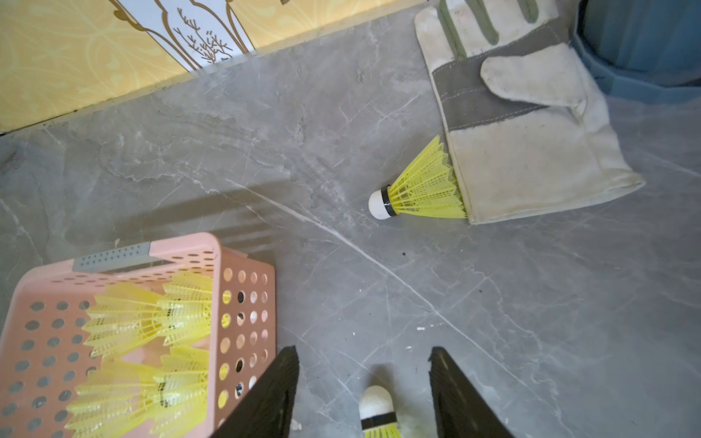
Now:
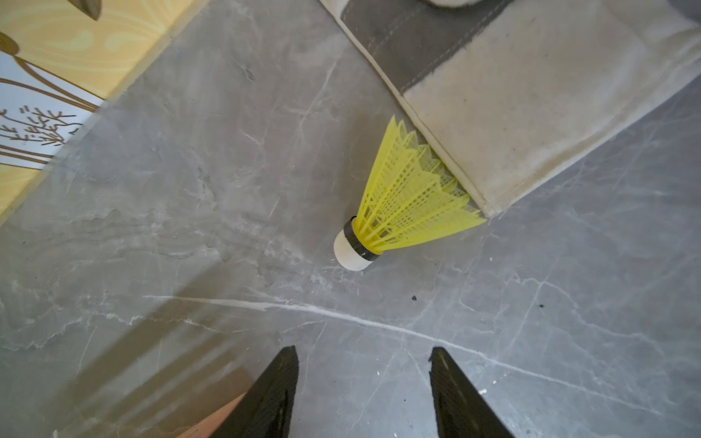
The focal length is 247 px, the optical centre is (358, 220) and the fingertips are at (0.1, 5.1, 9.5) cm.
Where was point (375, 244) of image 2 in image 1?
[398, 208]
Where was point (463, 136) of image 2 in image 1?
[475, 171]
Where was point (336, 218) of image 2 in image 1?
[375, 185]
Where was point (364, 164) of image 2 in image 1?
[408, 162]
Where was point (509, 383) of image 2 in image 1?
[440, 330]
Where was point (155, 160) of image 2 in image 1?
[275, 100]
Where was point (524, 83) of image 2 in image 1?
[523, 157]
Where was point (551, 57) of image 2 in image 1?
[545, 150]
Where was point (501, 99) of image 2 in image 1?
[506, 160]
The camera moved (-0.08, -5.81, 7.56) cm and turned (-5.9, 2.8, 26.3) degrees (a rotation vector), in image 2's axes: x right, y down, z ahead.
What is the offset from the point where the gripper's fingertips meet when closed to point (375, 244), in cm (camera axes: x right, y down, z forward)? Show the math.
Same point in image 1: (398, 208)
Lens distortion: small
With the camera's turn undone = (398, 208) rotated by (5.9, -2.8, -26.3) degrees = (371, 169)
Parallax in y = 169 - 244 = -75 px
Pixels from centre = 169 - 220 = -51 px
Depth = (focal length × move down - pixels from centre × move ahead) / parallax = (247 × (-5.81) - (-51) × 7.56) / (-75) = (-1435.07 - (-385.56)) / (-75) = -1049.51 / (-75) = 14.0 cm
Right of the camera ≈ 1.0 cm
Down from the camera ≈ 1.2 cm
Offset = (right, down, depth) - fingertips = (1.0, 1.2, 14.0) - (0.1, 5.1, 9.5) = (0.9, -3.9, 4.5) cm
If I closed now, would that point be between the fingertips? no
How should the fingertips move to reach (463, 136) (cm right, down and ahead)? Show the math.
Same point in image 1: (475, 171)
Lens distortion: small
With the camera's turn undone = (475, 171) rotated by (5.9, -2.8, -26.3) degrees = (425, 101)
Parallax in x = 425 - 463 = -38 px
Pixels from centre = 425 - 358 = 67 px
Depth = (focal length × move right - pixels from centre × move ahead) / parallax = (247 × (-0.08) - 67 × 7.56) / (-38) = (-19.76 - 506.52) / (-38) = -526.28 / (-38) = 13.8 cm
Right of the camera ≈ 5.9 cm
Down from the camera ≈ -4.4 cm
Offset = (right, down, depth) - fingertips = (5.9, -4.4, 13.8) - (0.1, 5.1, 9.5) = (5.8, -9.5, 4.3) cm
If I closed now, would that point be between the fingertips? no
